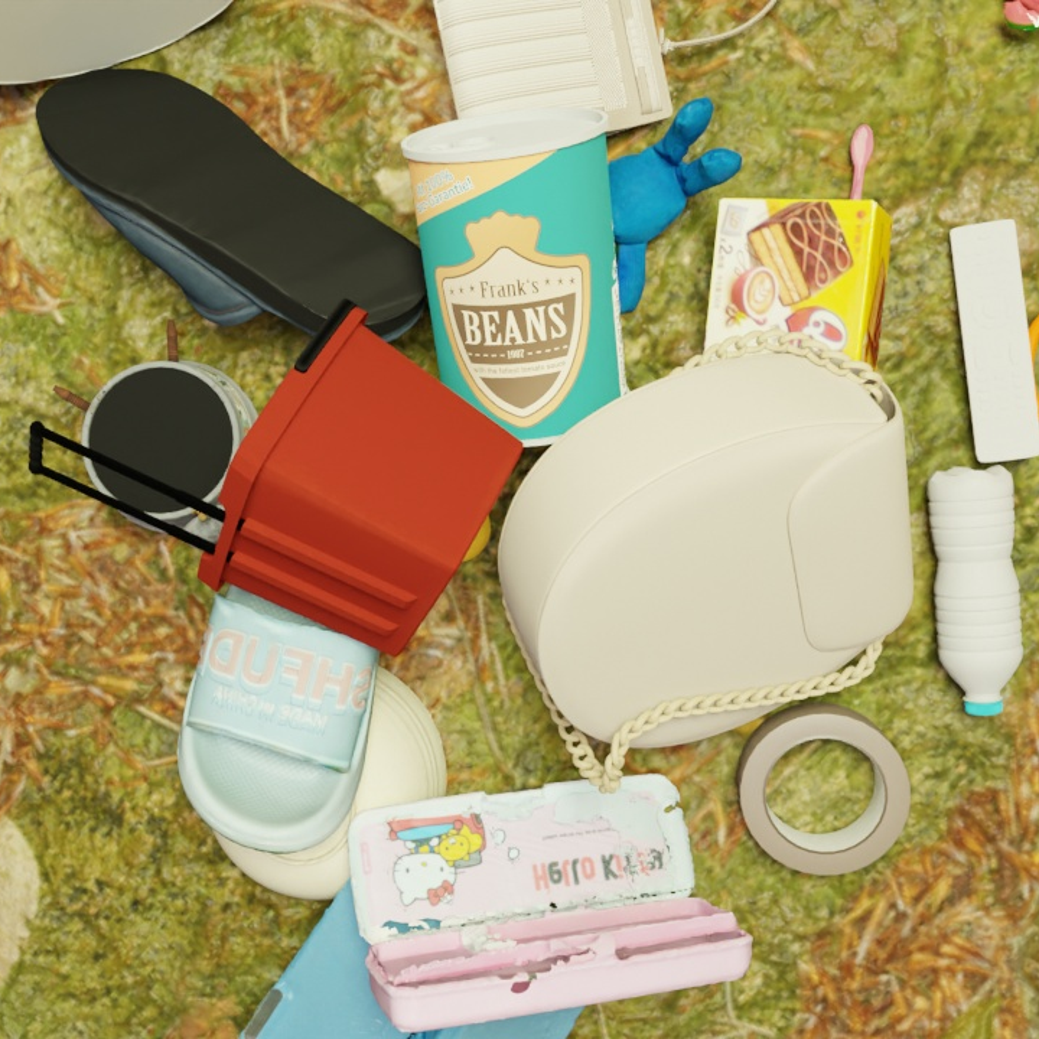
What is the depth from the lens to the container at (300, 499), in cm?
65.2
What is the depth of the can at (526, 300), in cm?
66.3
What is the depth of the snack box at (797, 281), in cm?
71.1
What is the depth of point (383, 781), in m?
0.740
